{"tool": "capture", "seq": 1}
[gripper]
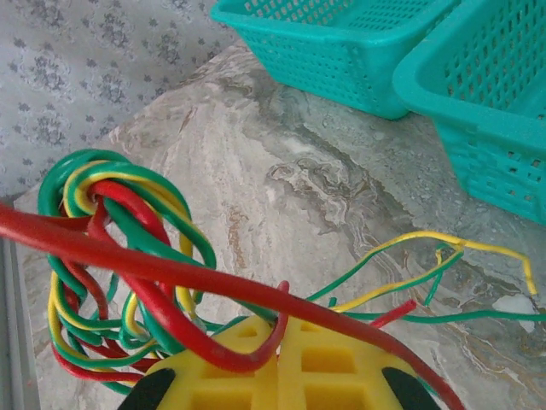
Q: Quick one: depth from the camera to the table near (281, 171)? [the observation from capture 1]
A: 12.9 inches
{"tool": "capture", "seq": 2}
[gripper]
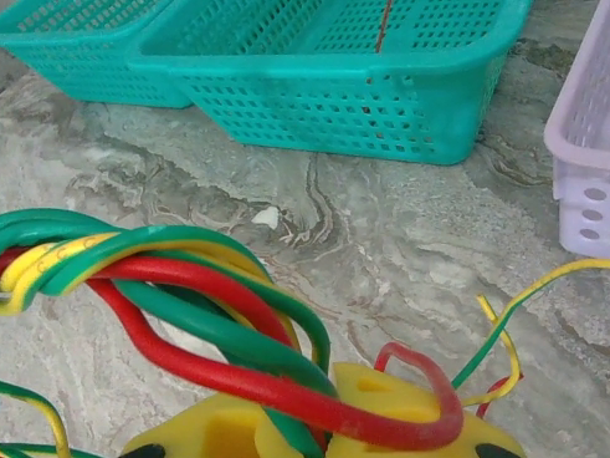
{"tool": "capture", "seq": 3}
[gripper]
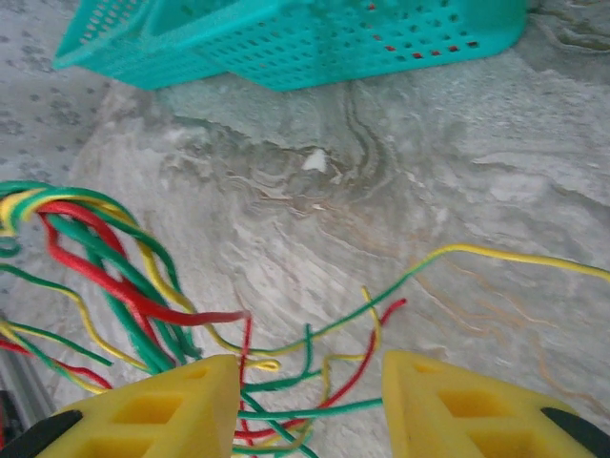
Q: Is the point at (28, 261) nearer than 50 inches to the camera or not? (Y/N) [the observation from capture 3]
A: Y
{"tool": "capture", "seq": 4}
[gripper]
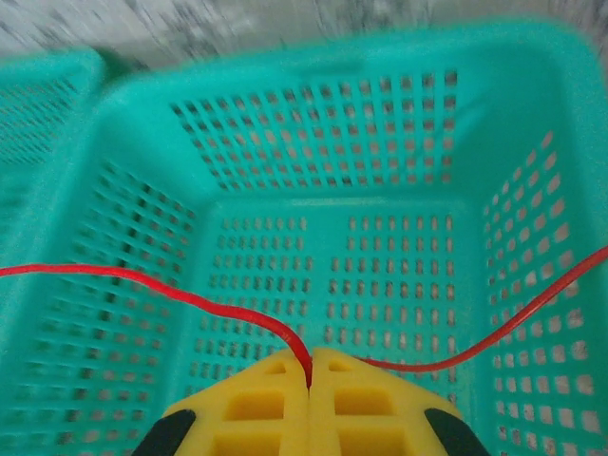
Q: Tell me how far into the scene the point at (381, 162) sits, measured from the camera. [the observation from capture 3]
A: 9.1 inches
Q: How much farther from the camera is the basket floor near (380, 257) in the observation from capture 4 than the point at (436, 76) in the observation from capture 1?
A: 1.7 inches
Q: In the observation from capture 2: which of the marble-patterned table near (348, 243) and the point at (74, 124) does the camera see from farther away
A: the point at (74, 124)
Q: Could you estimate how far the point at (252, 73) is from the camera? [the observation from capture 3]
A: 11.1 inches
